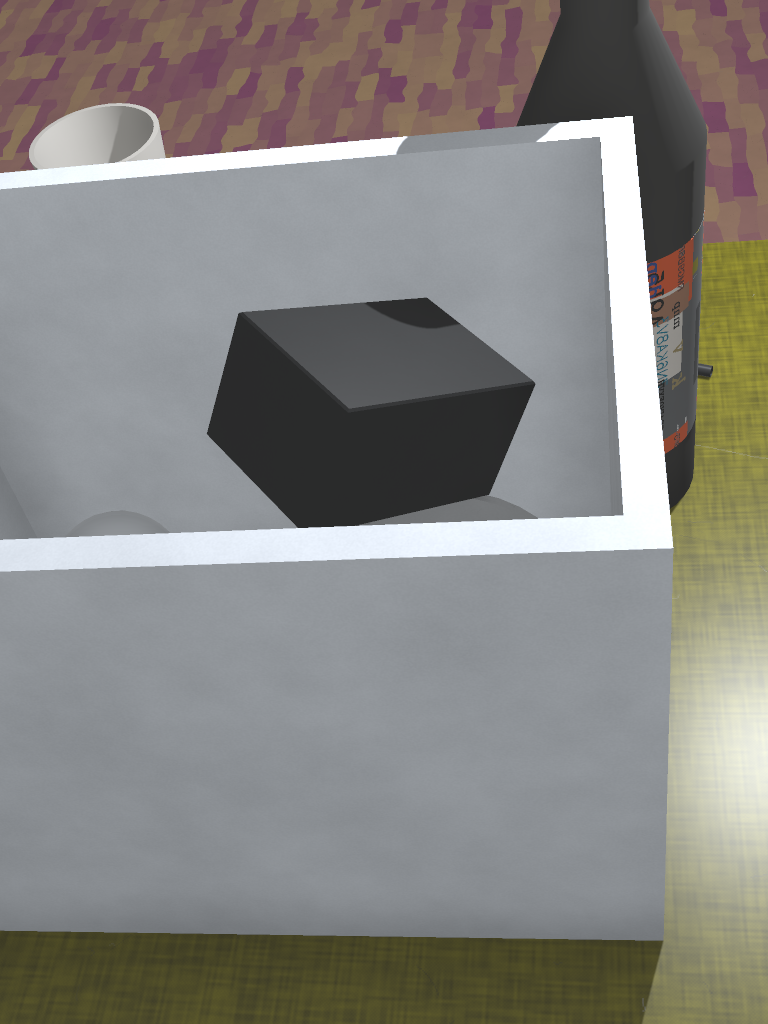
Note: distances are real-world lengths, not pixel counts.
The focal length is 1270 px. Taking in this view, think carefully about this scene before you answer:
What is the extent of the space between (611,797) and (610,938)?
101 millimetres

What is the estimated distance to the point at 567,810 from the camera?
1.323ft

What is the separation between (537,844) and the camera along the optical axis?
421 millimetres

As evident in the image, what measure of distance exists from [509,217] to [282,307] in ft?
0.323

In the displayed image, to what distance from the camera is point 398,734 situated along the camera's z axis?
37.9 centimetres

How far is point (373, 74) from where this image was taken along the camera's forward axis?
268.8cm

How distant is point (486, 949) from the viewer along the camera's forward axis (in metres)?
0.474

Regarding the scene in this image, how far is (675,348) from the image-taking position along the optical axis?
53.7 cm

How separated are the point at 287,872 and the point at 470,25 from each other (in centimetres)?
261.9

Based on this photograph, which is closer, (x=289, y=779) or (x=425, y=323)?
(x=289, y=779)

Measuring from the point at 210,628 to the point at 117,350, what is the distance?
21.5 centimetres

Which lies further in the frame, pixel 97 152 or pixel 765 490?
pixel 97 152

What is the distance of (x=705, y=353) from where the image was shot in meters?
0.680

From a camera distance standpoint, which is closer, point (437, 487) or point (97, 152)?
point (437, 487)

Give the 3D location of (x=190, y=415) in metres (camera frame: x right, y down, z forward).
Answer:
(-0.084, -0.042, 0.551)

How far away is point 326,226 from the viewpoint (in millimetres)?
473

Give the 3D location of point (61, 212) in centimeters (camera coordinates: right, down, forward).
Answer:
(-12.2, -11.3, 47.8)
